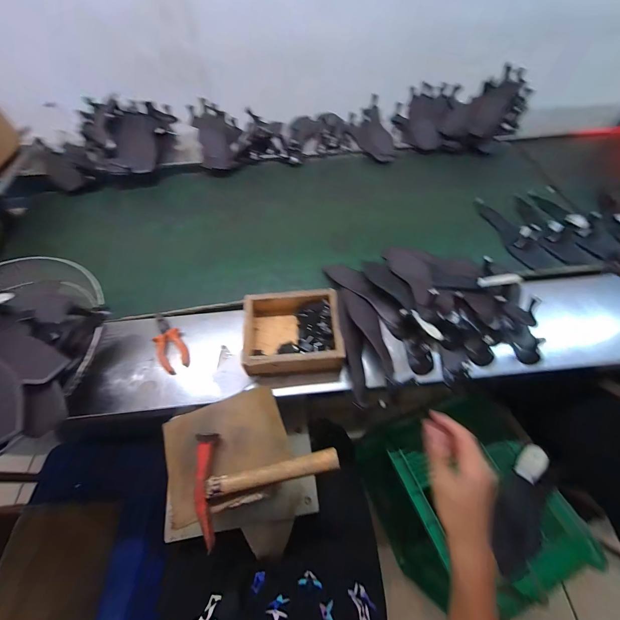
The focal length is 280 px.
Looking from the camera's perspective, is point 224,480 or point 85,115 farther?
point 85,115

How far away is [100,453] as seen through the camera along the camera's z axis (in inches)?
37.87

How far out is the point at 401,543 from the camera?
3.409 ft

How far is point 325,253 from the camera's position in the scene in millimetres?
780

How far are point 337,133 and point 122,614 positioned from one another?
1509 millimetres

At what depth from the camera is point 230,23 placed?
1.491 meters

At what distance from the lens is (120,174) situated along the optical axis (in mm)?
857

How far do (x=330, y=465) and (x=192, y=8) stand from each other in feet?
6.698

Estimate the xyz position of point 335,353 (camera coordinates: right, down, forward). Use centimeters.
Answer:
(4.4, 7.6, 49.6)

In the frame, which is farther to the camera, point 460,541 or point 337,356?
point 337,356

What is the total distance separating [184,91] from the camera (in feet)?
5.254

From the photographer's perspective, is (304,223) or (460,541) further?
(304,223)

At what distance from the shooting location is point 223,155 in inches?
35.56

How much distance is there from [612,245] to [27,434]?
1249 mm

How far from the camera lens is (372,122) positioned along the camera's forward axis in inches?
36.98

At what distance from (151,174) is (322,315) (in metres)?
0.750

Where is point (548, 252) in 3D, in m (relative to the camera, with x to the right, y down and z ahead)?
(0.598, -0.144, 0.709)

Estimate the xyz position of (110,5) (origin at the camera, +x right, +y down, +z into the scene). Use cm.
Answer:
(-95.7, -146.3, 135.6)

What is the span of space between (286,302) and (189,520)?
0.379 meters

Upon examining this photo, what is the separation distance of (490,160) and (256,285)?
3.036 ft

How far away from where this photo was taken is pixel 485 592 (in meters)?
0.301

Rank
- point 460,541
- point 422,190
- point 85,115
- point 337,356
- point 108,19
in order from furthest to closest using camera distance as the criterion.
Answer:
point 108,19, point 85,115, point 422,190, point 337,356, point 460,541

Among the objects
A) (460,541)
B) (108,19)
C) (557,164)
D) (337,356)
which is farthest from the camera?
(108,19)
